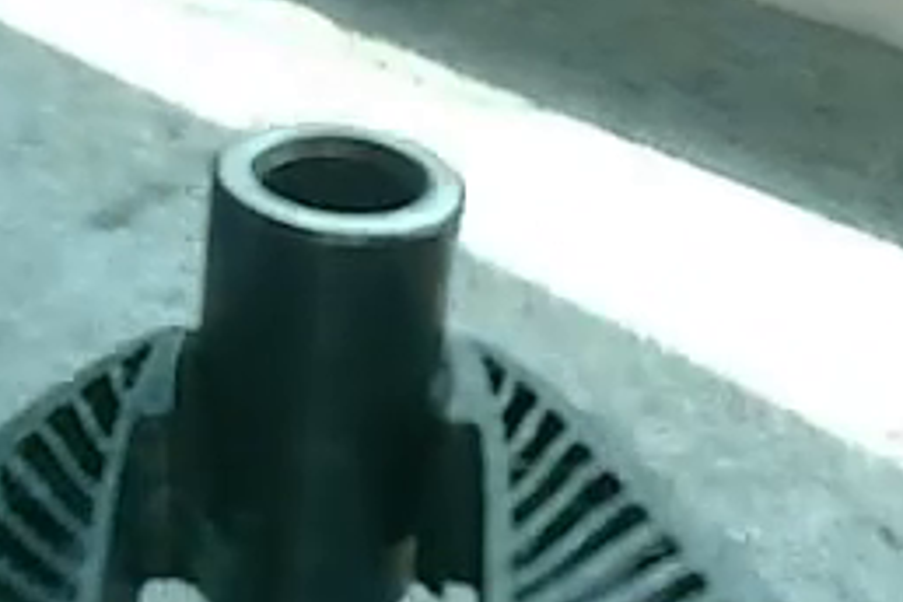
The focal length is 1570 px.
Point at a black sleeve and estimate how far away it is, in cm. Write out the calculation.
Location: (330, 264)
Edges: (204, 367), (430, 395)
Size in pixels = √((430 − 204)² + (395 − 367)²) = 228 px
Physical size ≈ 1.7 cm
Depth = focal length × physical size / size in pixels = 1570 × 1.7 / 228 = 11.7 cm
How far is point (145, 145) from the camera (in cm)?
42.4
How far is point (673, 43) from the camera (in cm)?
49.1
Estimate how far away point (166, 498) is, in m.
0.117
